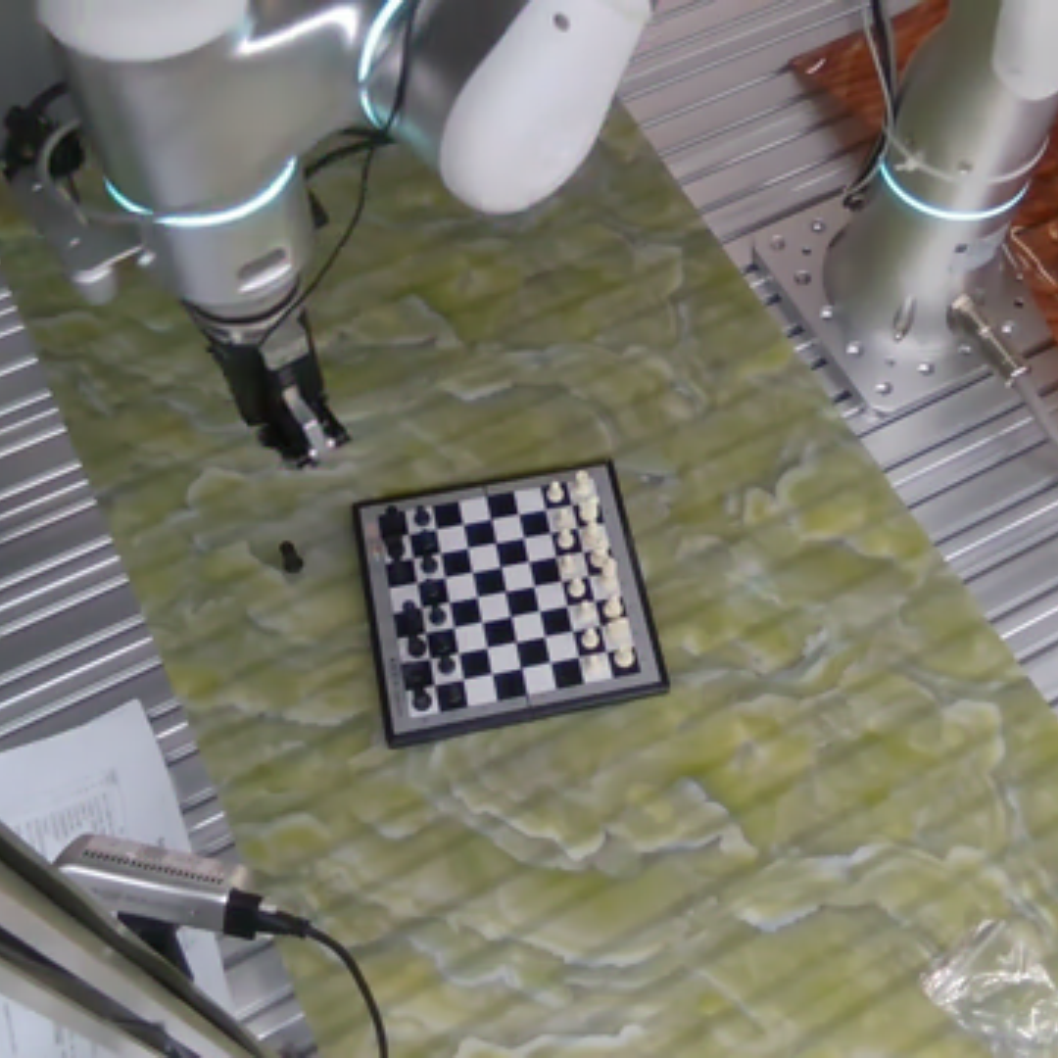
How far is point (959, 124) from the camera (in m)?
1.003
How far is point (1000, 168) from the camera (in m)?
1.037
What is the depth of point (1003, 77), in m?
0.952
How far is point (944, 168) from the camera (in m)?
1.042
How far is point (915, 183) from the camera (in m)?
1.072
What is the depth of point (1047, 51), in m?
0.927
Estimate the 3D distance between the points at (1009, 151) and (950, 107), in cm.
6.2
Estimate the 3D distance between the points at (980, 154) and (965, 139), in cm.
1.8
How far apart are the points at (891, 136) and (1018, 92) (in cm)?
12.8
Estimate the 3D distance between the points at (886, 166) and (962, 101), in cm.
11.8
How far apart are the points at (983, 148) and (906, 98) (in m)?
0.071
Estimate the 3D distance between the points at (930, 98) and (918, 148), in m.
0.047
